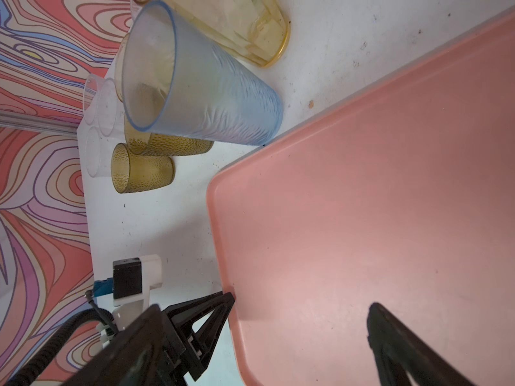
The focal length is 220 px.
* **the dimpled olive-brown tumbler located at (139, 173) horizontal offset from tool tip:** 19.0 cm to the left
* **the dimpled olive-brown tumbler located at (139, 173) depth (from camera):** 32.8 cm
